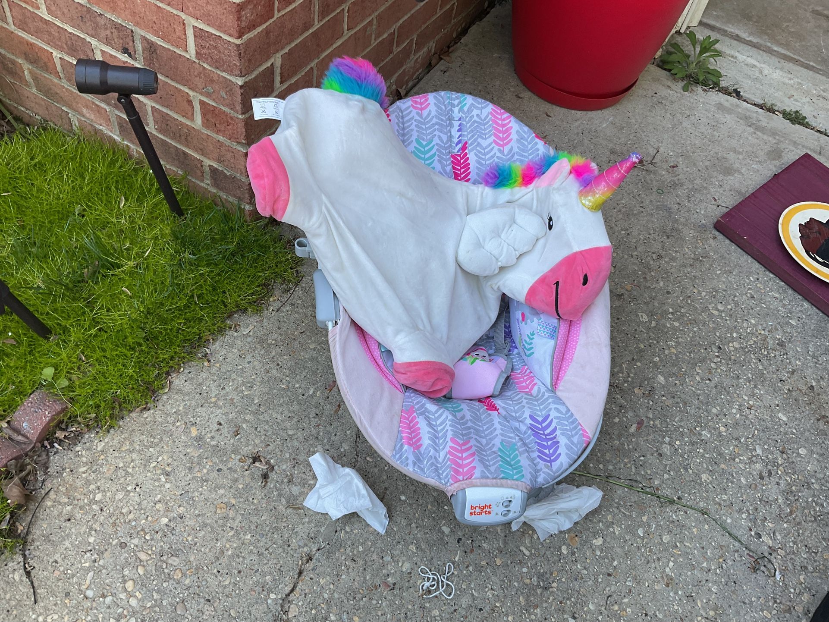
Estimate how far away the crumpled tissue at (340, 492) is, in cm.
140.6
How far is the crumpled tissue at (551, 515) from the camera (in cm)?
141.5
